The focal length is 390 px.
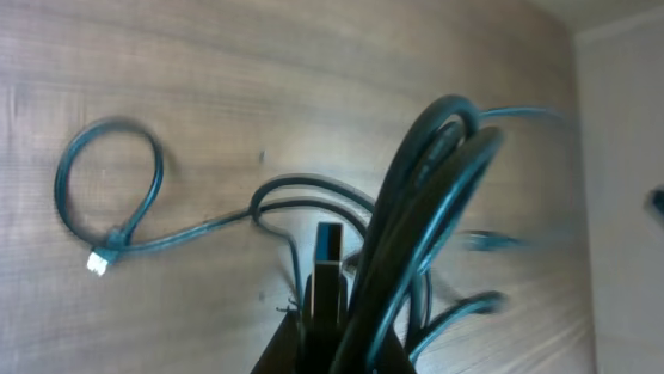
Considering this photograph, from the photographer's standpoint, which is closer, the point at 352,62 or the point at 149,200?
the point at 149,200

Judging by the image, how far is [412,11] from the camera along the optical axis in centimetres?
49.3

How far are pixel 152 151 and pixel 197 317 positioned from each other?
131 millimetres

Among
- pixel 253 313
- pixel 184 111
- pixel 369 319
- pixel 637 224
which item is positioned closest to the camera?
pixel 369 319

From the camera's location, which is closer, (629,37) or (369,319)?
(369,319)

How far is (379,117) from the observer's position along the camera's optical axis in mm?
440

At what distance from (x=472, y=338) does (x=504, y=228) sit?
177mm

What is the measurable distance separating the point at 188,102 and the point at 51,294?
16.3 cm

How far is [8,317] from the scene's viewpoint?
230mm

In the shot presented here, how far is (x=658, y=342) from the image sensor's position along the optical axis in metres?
0.73

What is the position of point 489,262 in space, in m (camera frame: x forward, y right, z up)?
(0.562, 0.231, -0.111)

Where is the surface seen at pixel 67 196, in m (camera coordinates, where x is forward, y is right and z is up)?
(0.253, -0.173, -0.006)

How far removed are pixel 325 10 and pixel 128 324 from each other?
0.34m

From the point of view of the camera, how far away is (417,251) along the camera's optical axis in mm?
74

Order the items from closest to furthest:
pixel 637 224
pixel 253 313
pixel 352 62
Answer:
pixel 253 313
pixel 352 62
pixel 637 224

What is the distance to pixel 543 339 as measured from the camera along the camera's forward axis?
2.150ft

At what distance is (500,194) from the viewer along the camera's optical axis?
0.60m

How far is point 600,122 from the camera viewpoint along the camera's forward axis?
0.80 m

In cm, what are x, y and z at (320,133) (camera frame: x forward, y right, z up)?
(38.7, -1.1, 5.3)

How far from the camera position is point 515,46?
66.2 centimetres

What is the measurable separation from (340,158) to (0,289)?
0.28 metres

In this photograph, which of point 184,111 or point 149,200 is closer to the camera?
point 149,200

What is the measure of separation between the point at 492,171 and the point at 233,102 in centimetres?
41.8
